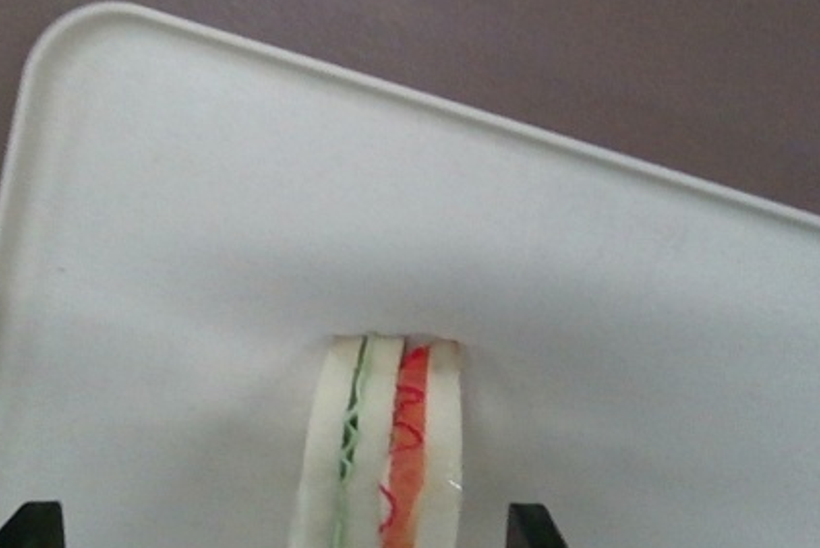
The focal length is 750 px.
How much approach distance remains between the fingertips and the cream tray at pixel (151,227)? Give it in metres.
Roughly 0.116 m.
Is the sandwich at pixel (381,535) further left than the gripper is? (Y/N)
N.
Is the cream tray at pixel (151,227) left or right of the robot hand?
Left.
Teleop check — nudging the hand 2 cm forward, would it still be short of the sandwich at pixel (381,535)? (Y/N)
Y.
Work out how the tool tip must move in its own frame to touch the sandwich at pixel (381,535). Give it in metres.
0.022 m to the right / 0.024 m down / 0.034 m forward.
